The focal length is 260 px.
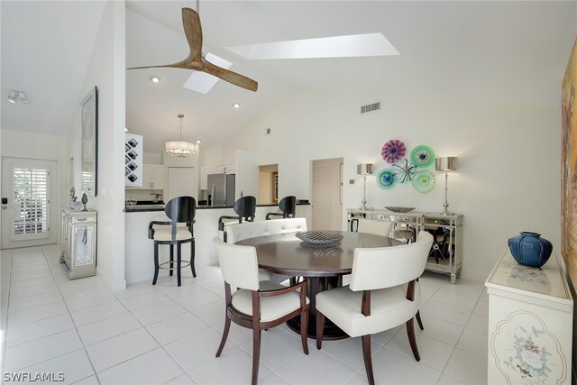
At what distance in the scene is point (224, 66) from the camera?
4895 millimetres

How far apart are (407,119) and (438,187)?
124 centimetres

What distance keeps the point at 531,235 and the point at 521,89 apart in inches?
86.8

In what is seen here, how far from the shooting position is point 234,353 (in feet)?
6.42

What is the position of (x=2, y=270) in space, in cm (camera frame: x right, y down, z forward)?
(-424, 115, 387)

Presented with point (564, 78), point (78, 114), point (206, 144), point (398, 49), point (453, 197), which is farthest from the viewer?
point (206, 144)

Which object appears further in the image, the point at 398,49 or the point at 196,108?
the point at 196,108

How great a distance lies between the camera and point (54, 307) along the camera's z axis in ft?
8.83

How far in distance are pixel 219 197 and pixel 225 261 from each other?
5.46 m

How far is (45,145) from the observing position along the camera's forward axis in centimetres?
569

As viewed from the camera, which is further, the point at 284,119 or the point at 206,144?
the point at 206,144

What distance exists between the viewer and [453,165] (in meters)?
3.72

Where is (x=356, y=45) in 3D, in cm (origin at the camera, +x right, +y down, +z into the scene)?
(89, -192, 340)

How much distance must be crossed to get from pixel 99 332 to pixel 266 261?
166 centimetres

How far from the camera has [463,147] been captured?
3.79m

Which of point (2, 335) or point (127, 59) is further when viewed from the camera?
point (127, 59)

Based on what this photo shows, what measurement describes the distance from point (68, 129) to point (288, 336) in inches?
258

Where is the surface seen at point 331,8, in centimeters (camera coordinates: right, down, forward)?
(41, -177, 251)

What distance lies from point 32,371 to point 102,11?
162 inches

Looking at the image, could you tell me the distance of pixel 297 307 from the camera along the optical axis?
184cm

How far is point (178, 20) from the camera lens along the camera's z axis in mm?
3611

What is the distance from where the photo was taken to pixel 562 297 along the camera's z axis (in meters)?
1.28

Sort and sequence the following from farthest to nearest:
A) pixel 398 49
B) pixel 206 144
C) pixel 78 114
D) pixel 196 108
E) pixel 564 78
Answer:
pixel 206 144, pixel 196 108, pixel 78 114, pixel 398 49, pixel 564 78
